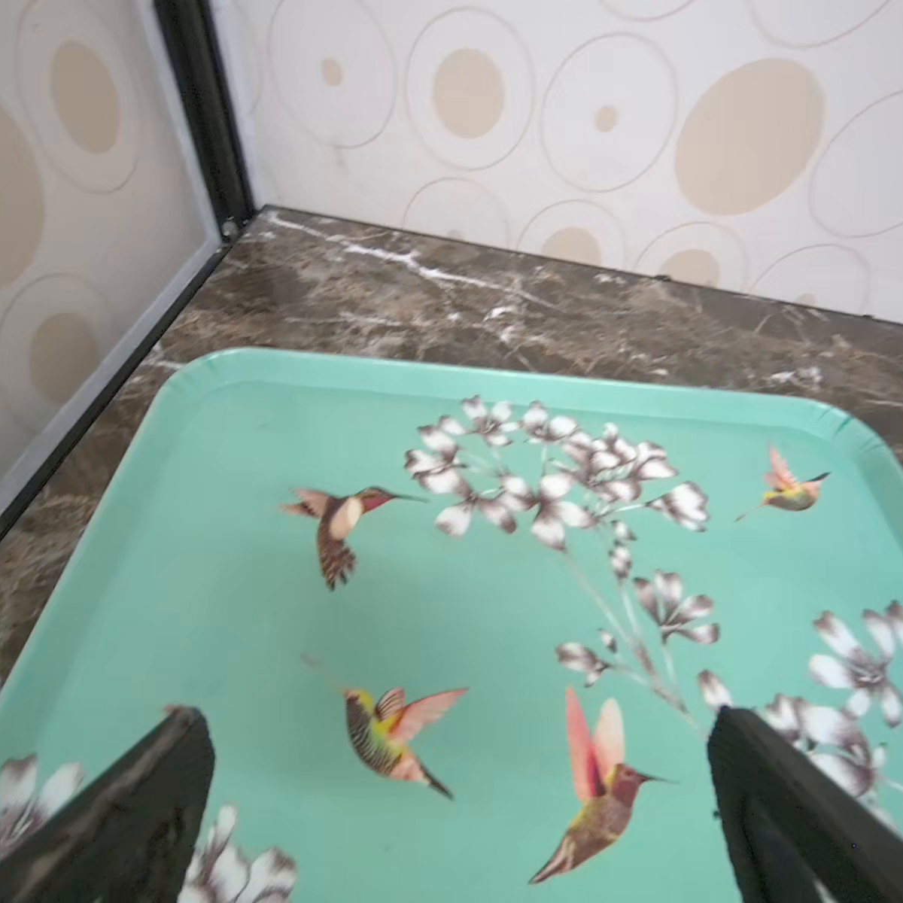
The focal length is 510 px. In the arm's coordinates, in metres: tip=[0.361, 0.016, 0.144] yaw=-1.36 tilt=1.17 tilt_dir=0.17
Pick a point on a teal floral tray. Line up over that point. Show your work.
Teal floral tray: pixel (451, 669)
Where the gripper would land: (427, 830)
Gap right in the picture ≈ 0.008 m
Gap up in the picture ≈ 0.056 m
Picture right, in the arm's axes = (cos(yaw), sin(yaw)) = (cos(-1.36), sin(-1.36)) = (0.209, -0.978)
Picture up, in the arm's axes = (-sin(yaw), cos(yaw)) = (0.978, 0.209)
Move = gap right × picture right + gap up × picture up = 0.008 × (0.209, -0.978) + 0.056 × (0.978, 0.209) = (0.056, 0.004) m
New position = tip + move = (0.361, 0.016) + (0.056, 0.004) = (0.417, 0.020) m
Length of the move = √(0.056² + 0.004²) = 0.056 m
Already lined up (within 0.02 m)? 0.056 ≥ 0.02, so no
